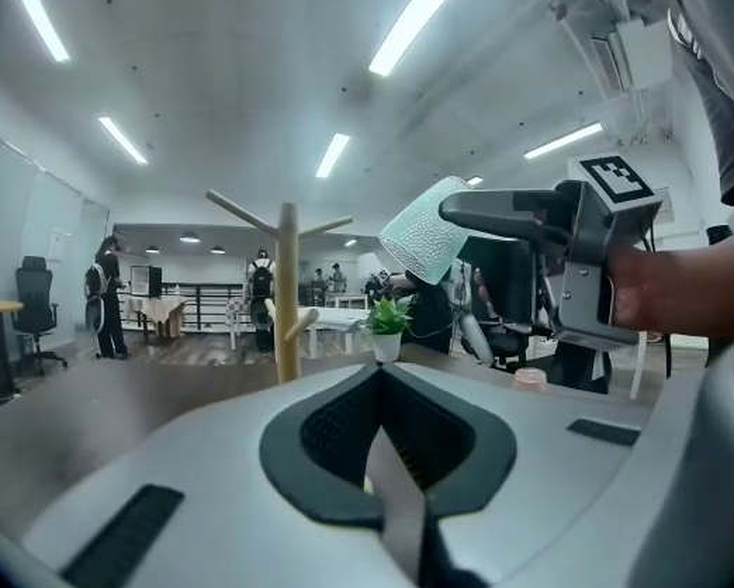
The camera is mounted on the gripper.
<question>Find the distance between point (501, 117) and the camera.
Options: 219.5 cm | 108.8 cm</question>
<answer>219.5 cm</answer>
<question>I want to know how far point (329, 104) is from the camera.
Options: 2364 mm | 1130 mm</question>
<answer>2364 mm</answer>
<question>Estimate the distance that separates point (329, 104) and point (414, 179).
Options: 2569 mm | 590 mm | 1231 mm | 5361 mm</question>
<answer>2569 mm</answer>
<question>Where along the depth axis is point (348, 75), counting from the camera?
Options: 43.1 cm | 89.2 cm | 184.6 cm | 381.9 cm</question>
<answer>184.6 cm</answer>
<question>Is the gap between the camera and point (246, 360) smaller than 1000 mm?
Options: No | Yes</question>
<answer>No</answer>
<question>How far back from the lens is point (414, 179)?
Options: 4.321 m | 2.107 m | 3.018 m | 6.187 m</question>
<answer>4.321 m</answer>
